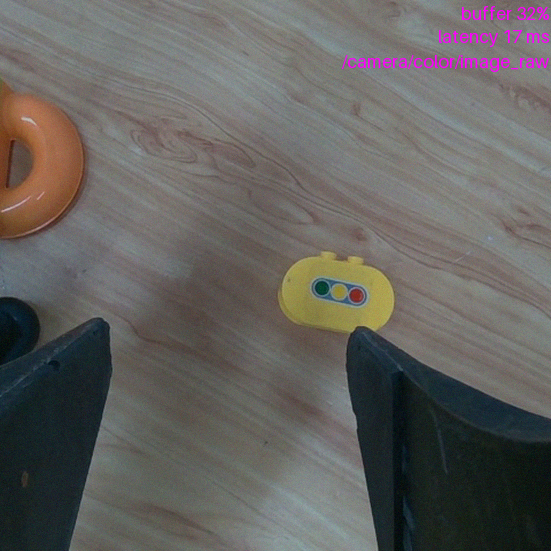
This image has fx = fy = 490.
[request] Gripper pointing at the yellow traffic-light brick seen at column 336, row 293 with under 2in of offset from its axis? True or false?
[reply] false
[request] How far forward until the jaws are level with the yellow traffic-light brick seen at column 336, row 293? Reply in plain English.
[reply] Measured along the approach axis, the fingertips are short of the yellow traffic-light brick seen at column 336, row 293 by 3.4in.
